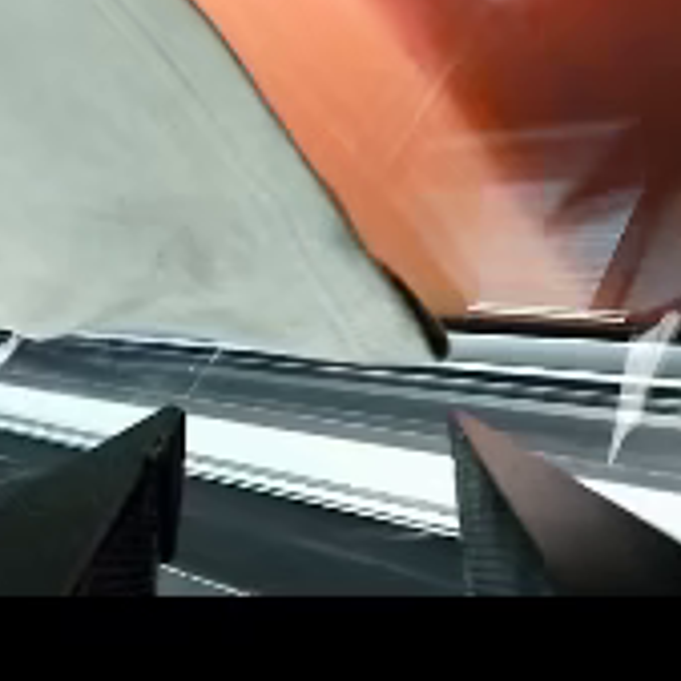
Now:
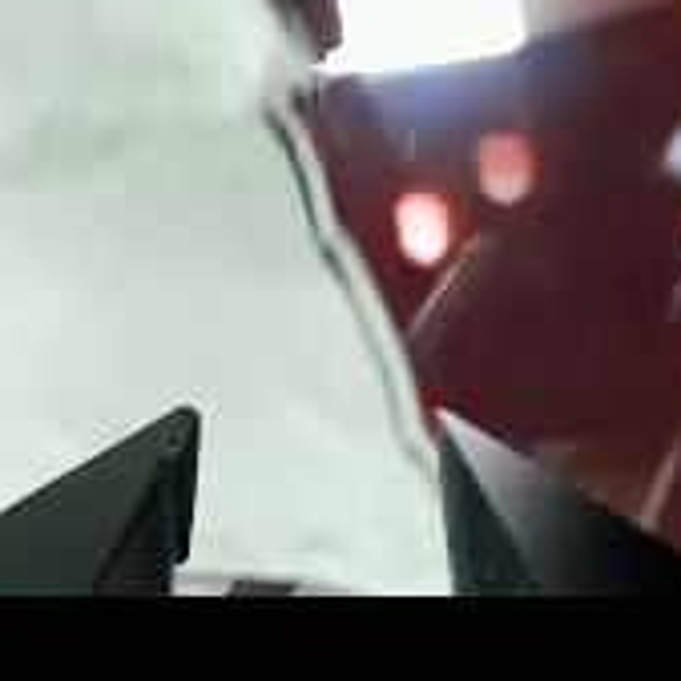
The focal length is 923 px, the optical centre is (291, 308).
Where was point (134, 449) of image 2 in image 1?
on the gripper
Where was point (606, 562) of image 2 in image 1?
on the gripper
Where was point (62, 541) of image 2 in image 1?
on the gripper
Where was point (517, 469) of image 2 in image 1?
on the gripper
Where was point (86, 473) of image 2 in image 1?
on the gripper
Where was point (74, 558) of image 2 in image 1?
on the gripper
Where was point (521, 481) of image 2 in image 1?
on the gripper
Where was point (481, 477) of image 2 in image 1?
on the gripper
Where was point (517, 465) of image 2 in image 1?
on the gripper
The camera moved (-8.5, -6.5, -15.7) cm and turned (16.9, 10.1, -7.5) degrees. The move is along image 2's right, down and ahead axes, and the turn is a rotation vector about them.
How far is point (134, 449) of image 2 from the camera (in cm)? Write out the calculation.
In image 1: it moves with the camera, so can't triangulate
Estimated depth ≈ 16.7 cm
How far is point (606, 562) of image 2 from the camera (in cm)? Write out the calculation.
In image 1: it moves with the camera, so can't triangulate
Estimated depth ≈ 12.9 cm
